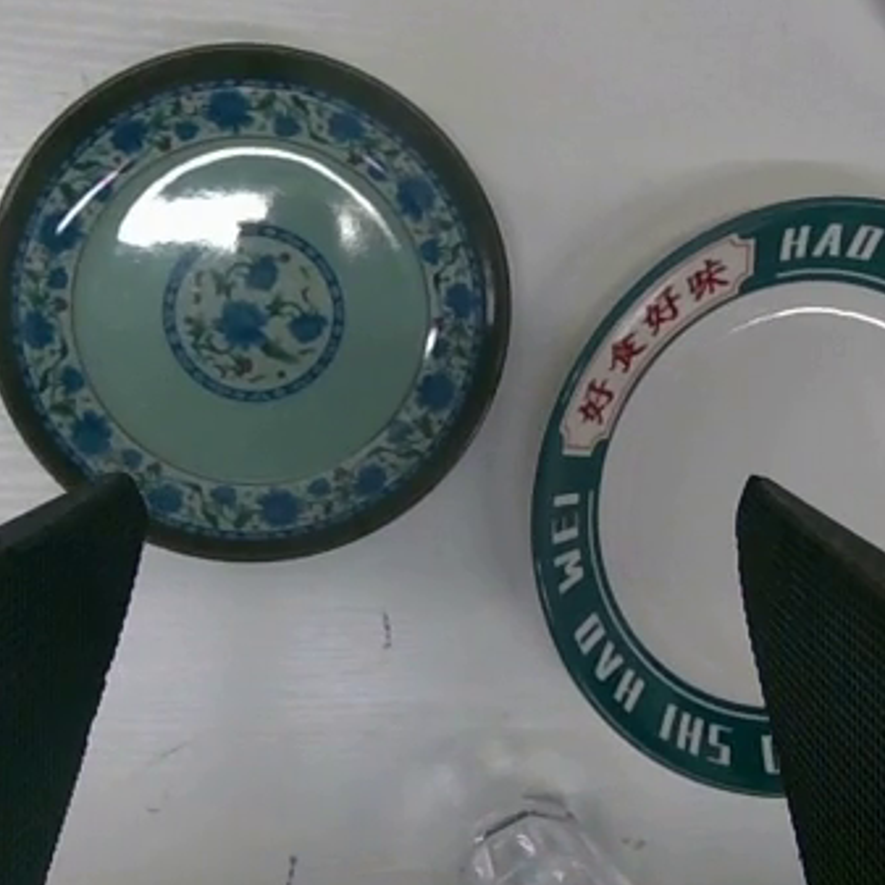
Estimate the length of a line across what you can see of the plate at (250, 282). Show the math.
True size ≈ 14.9 cm
Opposite edges: (29, 157), (468, 441)
Size in pixels = √((468 − 29)² + (441 − 157)²) = 523 px
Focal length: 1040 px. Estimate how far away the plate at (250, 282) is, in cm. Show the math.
Distance = focal length × true size ÷ size in pixels = 1040 × 14.9 ÷ 523 = 29.6 cm
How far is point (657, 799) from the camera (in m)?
0.359
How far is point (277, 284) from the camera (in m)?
0.311
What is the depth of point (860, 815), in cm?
9.9
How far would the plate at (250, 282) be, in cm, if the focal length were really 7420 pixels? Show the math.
Distance = focal length × true size ÷ size in pixels = 7420 × 14.9 ÷ 523 = 211.4 cm
